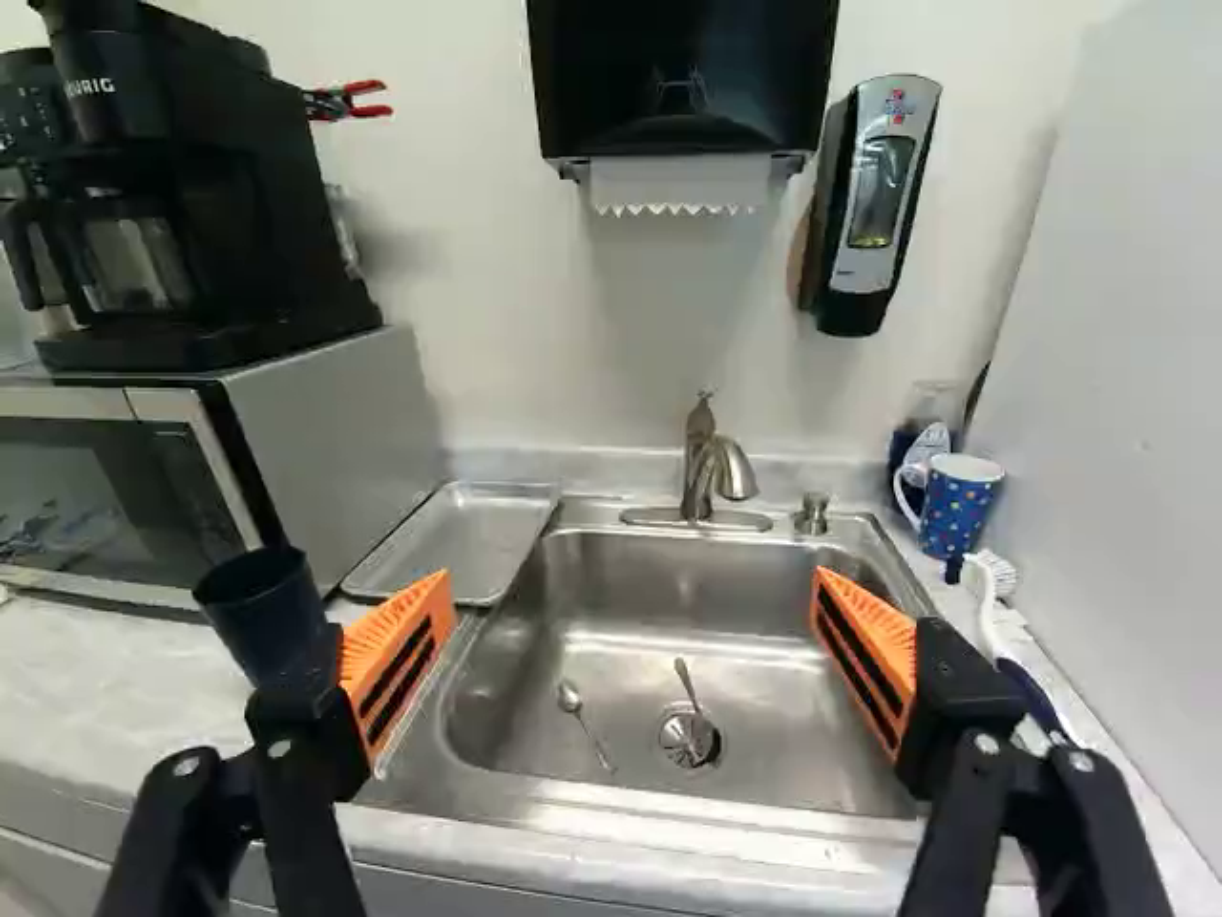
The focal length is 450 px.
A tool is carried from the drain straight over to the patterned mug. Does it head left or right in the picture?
right
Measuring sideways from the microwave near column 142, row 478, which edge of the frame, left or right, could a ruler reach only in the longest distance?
right
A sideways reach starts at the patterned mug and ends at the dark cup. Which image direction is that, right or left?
left
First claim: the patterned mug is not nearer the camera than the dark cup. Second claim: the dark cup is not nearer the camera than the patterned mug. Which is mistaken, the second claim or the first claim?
the second claim
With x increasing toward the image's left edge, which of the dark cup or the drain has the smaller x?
the drain
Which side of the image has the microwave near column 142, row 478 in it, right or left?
left
